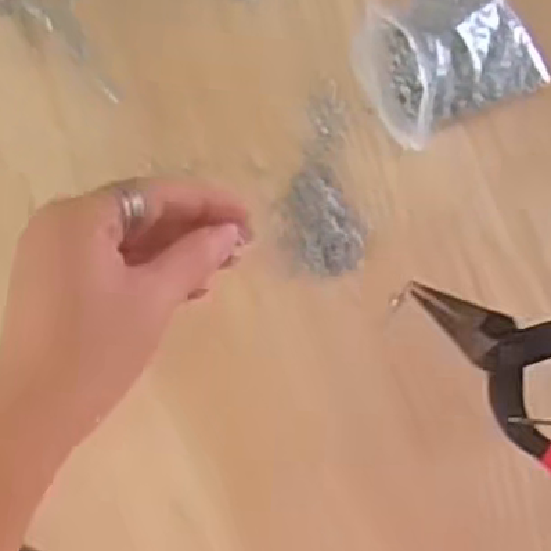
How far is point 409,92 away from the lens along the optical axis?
59.6 cm

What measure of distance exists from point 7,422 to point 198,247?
0.338 feet

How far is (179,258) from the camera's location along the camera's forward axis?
38.8 cm

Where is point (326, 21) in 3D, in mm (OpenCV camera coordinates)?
(31, -155, 618)

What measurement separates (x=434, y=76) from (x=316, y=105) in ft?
0.23

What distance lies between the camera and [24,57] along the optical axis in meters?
0.60

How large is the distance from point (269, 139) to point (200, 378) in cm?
15.6

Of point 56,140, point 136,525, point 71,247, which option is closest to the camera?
point 71,247

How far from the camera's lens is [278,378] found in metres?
0.56

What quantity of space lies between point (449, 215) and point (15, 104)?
0.871ft

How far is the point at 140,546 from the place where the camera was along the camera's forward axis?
52.9 cm

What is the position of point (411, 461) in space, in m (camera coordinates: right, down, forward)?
(0.079, 0.107, 0.558)

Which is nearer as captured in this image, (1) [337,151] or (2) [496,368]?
(2) [496,368]

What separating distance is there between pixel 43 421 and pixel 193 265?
86 mm

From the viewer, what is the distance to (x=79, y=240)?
0.36m

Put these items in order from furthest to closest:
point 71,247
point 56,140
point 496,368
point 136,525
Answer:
point 56,140, point 136,525, point 71,247, point 496,368

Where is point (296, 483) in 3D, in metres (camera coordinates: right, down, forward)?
(0.012, 0.119, 0.551)

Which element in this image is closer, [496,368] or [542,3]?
[496,368]

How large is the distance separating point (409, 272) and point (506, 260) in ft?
0.19

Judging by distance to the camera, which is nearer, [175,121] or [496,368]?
[496,368]

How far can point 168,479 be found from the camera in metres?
0.54

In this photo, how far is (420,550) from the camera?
0.55 m

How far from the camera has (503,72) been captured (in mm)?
604
